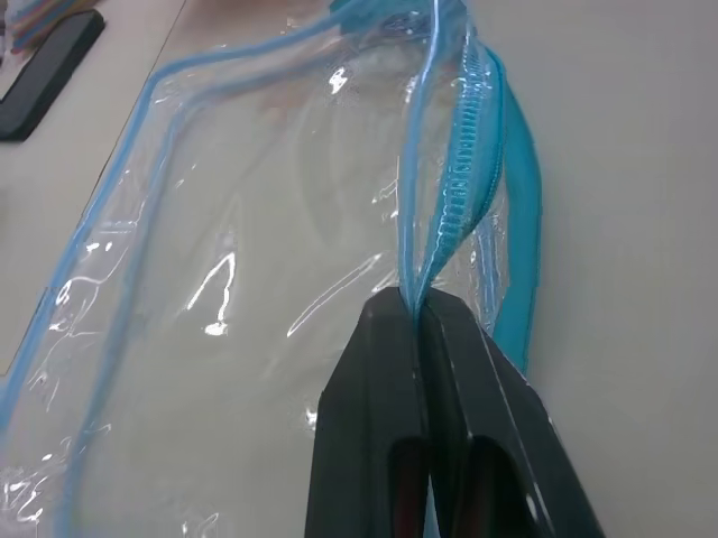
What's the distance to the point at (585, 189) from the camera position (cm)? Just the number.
15.6
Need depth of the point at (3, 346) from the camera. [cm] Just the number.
22.6
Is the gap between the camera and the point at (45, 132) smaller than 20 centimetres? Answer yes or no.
No.
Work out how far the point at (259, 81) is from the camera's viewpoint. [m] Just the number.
0.246
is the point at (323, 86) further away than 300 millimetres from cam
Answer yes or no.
No.
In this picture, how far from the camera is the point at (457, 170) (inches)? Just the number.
3.8
